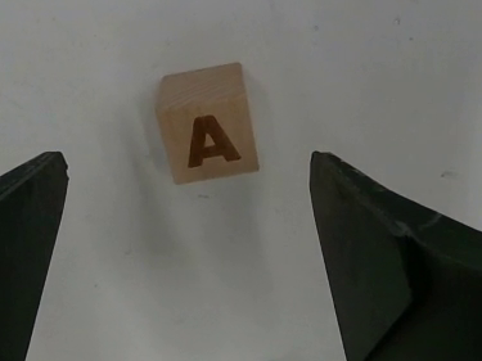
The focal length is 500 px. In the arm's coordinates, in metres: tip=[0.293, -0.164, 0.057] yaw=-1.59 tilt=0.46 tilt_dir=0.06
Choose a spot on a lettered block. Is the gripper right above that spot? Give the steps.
Lettered block: at (202, 122)
Going straight down, the gripper lands at: (185, 158)
Error right in the image ≈ 0.005 m
Error up in the image ≈ 0.010 m
Image right, in the arm's axes = (cos(yaw), sin(yaw)) = (cos(-1.59), sin(-1.59)) = (-0.019, -1.000)
Image up, in the arm's axes = (-sin(yaw), cos(yaw)) = (1.000, -0.019)
Move = error right × image right + error up × image up = 0.005 × (-0.019, -1.000) + 0.010 × (1.000, -0.019) = (0.010, -0.005) m
Goal = tip + move = (0.293, -0.164) + (0.010, -0.005) = (0.303, -0.169) m
Length of the move = √(0.010² + (-0.005)²) = 0.011 m
Lined up (within 0.02 m)? 0.011 < 0.02, so yes
